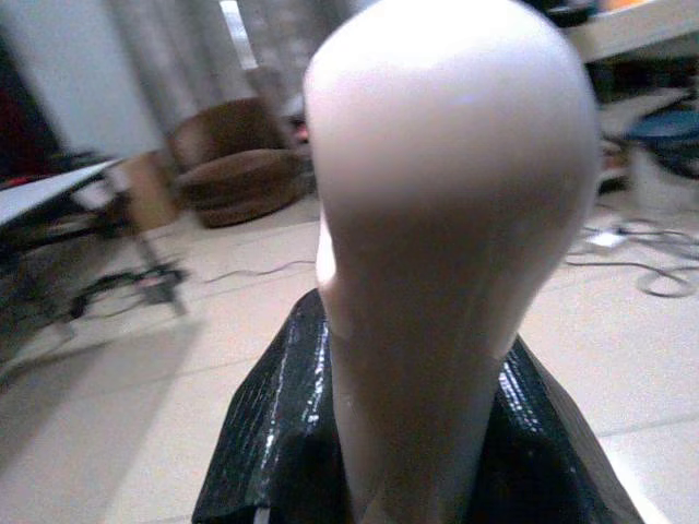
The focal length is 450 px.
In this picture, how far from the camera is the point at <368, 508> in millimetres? roughly 61 mm
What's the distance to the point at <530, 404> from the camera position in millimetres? roughly 59 mm
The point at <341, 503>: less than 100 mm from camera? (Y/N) Y
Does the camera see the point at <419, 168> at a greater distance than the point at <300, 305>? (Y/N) N
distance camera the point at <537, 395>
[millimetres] roughly 60 mm
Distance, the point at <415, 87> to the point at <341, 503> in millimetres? roughly 56 mm
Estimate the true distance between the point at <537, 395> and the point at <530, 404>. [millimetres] roughly 3 mm
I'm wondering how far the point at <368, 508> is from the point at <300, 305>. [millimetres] roughly 32 mm
